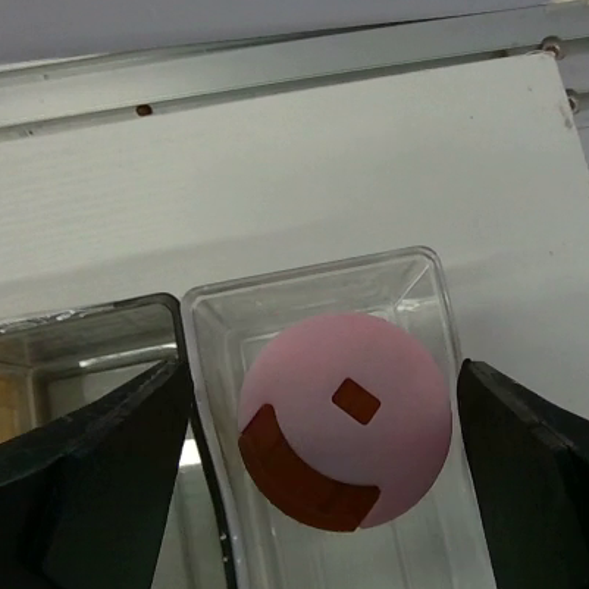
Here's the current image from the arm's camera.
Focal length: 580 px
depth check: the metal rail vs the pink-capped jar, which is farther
metal rail

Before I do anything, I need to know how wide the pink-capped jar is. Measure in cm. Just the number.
4.6

